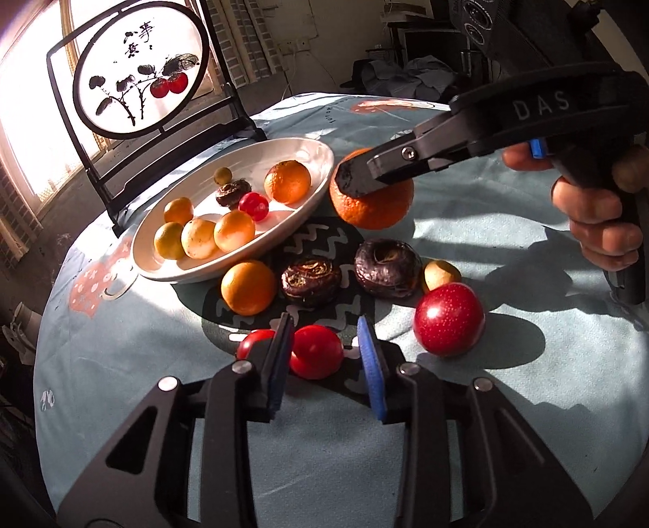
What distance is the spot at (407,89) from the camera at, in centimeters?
~86.5 centimeters
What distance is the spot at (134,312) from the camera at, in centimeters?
~19.5 centimeters
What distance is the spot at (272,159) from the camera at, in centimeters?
~33.1 centimeters
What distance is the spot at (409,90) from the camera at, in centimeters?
~86.1 centimeters
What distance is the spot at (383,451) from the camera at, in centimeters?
~9.4 centimeters
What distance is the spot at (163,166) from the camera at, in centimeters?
~40.8 centimeters
